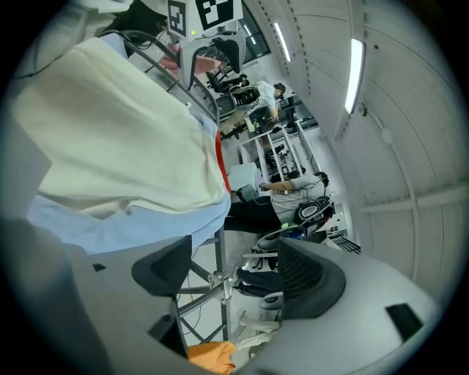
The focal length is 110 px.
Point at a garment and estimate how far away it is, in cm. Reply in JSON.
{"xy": [253, 217], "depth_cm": 115.2}
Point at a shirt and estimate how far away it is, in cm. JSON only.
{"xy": [286, 205], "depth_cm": 101.7}
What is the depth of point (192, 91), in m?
1.867
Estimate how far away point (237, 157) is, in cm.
307.3
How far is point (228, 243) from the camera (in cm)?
172.7
